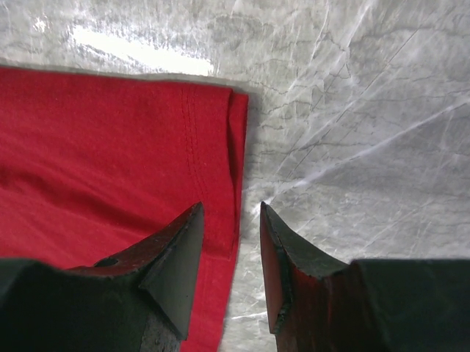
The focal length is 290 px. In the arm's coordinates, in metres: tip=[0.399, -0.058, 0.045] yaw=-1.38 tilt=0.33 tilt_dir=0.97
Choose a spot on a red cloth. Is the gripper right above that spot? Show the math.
Red cloth: pixel (106, 157)
Where the gripper would land: (242, 180)
Gap right in the image ≈ -0.088 m
Gap up in the image ≈ 0.006 m
Image right, in the arm's axes = (cos(yaw), sin(yaw)) = (cos(-1.38), sin(-1.38)) = (0.190, -0.982)
Image up, in the arm's axes = (-sin(yaw), cos(yaw)) = (0.982, 0.190)
Move = gap right × image right + gap up × image up = -0.088 × (0.190, -0.982) + 0.006 × (0.982, 0.190) = (-0.011, 0.088) m
Target = tip + move = (0.399, -0.058) + (-0.011, 0.088) = (0.388, 0.030) m
Length of the move = √((-0.011)² + 0.088²) = 0.089 m
Lined up (within 0.02 m)? 0.089 ≥ 0.02, so no
